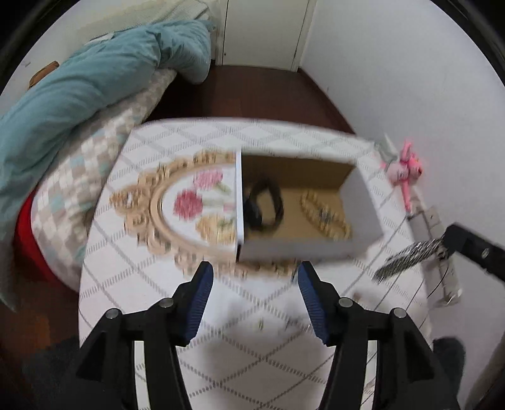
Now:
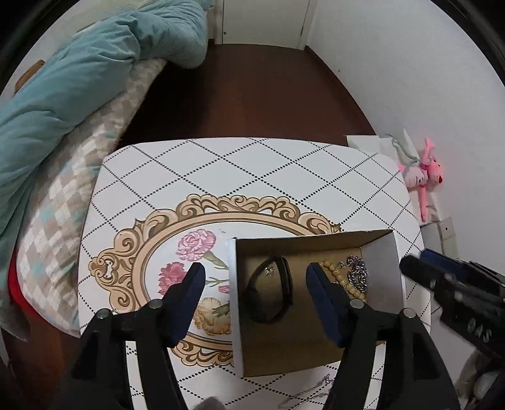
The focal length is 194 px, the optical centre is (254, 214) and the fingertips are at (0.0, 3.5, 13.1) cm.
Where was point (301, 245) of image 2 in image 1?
[290, 176]
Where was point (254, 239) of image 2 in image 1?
[255, 156]
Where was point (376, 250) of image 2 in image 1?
[352, 186]
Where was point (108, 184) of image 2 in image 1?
[134, 147]
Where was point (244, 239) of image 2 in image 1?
[248, 156]
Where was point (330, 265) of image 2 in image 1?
[314, 199]
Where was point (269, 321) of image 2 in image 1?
[266, 228]
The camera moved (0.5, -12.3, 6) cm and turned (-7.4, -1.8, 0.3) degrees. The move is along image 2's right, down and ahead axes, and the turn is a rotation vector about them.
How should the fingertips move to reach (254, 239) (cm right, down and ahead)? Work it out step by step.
In image 1: (255, 156)
Lens distortion: small
Corrected for the turn = (255, 156) rotated by (7.4, 1.8, -0.3) degrees = (261, 127)
Disparity in y = 127 - 239 = -112 px
Pixels from centre = 127 - 214 = -87 px
Depth = (focal length * move down - pixels from centre * move ahead) / disparity = (194 * (-12.3) - (-87) * 6) / (-112) = (-2386.2 - (-522)) / (-112) = -1864.2 / (-112) = 16.6 cm
Right of the camera = (x - centre x) * depth / focal length = (254 - 254) * 16.6 / 194 = 0.0 cm
Down from the camera = (y - centre y) * depth / focal length = (239 - 214) * 16.6 / 194 = 2.1 cm
Offset = (right, down, depth) - fingertips = (0.0, 2.1, 16.6) - (0.0, 3.5, 13.1) = (0.0, -1.4, 3.5) cm
Between the fingers? no
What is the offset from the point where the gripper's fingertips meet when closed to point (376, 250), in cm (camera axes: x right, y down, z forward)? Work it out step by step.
In image 1: (352, 186)
Lens distortion: too large to triangulate
Depth: about 20.1 cm
Right of the camera: about 14.9 cm
Down from the camera: about 4.4 cm
Offset = (right, down, depth) - fingertips = (14.9, 4.4, 20.1) - (0.0, 3.5, 13.1) = (14.9, 0.9, 7.0) cm
Between the fingers? no
